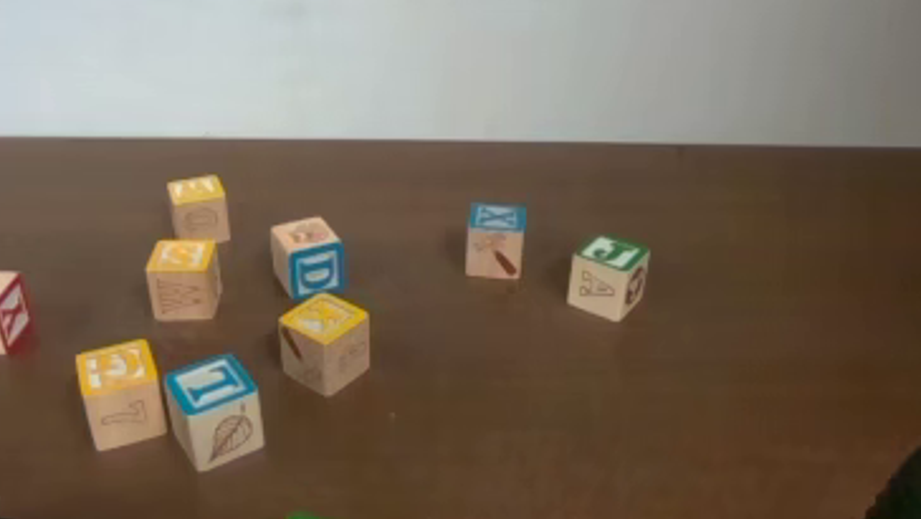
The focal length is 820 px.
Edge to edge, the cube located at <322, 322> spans thirty-nine millimetres.
